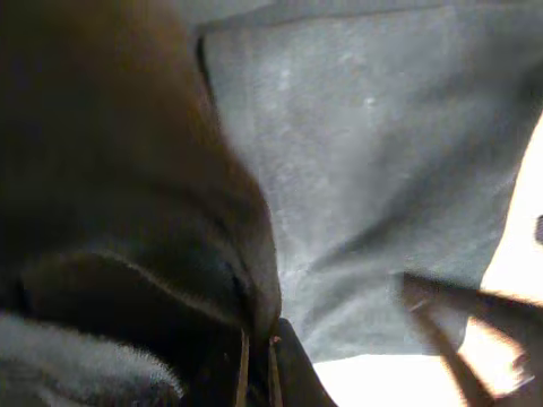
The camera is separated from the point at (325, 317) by 24.8 centimeters.
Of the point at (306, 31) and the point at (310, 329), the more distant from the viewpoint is the point at (310, 329).
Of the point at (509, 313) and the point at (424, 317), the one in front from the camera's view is the point at (509, 313).
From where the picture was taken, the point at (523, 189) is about 23.6 centimeters away.
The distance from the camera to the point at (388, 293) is 24.8 centimeters.
